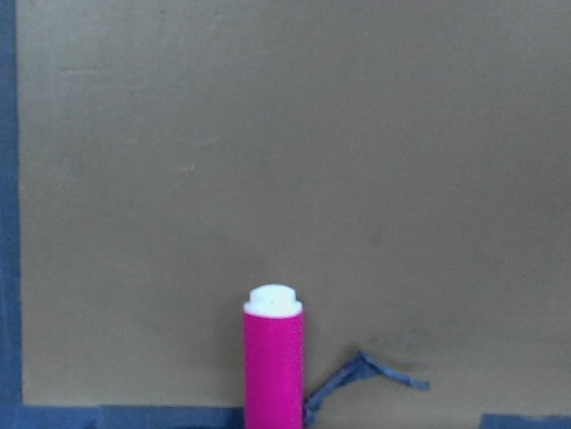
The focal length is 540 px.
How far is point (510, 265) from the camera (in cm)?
15.1
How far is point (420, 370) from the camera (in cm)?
15.4
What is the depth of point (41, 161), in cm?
14.1
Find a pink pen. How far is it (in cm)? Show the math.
Location: (273, 313)
Edges: (245, 423), (301, 423)
Size in pixels = 301 - 245 = 56 px
Real size ≈ 1.5 cm
Depth = focal length * real size / size in pixels = 540 * 1.5 / 56 = 14.5 cm
